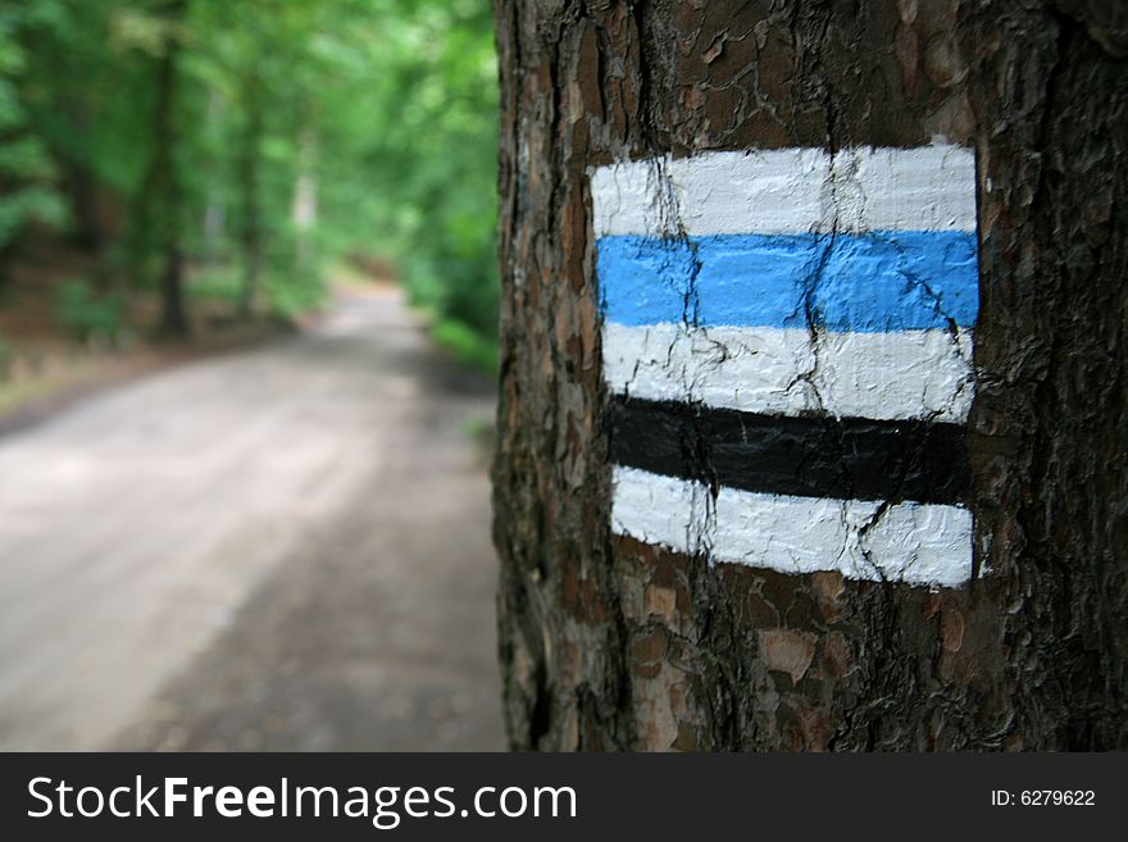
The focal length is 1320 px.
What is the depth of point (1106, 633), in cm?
48.3
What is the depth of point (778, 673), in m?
0.511
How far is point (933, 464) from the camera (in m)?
0.477
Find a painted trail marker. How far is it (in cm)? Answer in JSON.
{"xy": [791, 356], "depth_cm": 48.5}
